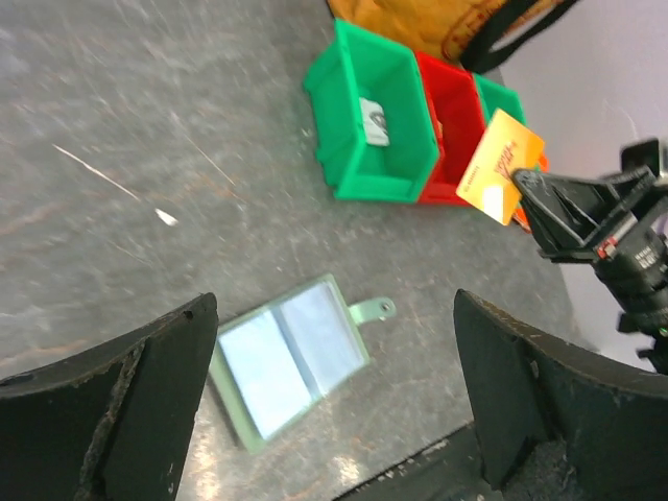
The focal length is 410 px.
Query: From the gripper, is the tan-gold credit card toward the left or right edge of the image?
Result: Right
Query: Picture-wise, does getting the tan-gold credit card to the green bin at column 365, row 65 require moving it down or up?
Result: Up
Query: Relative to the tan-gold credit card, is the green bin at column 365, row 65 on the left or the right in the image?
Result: Left
